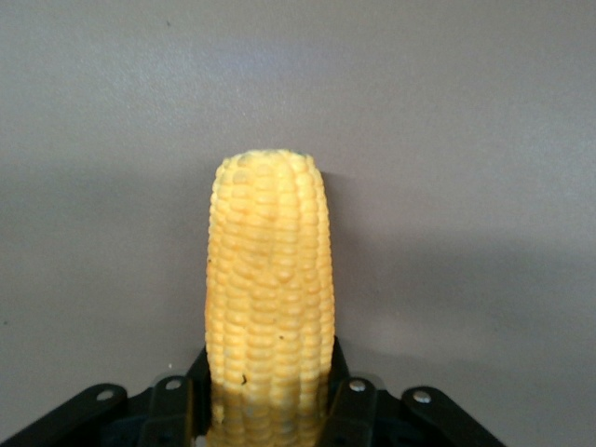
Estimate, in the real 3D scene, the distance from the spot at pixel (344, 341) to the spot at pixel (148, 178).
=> 10.6 centimeters
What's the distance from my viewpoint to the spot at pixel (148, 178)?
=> 14.9 centimeters
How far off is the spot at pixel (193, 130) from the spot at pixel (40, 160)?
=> 6.7 centimeters
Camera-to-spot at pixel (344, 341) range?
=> 15.2 centimeters
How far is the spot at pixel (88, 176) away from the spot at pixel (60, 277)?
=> 4.7 centimeters
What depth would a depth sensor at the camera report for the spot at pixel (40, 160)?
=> 15.0 centimeters
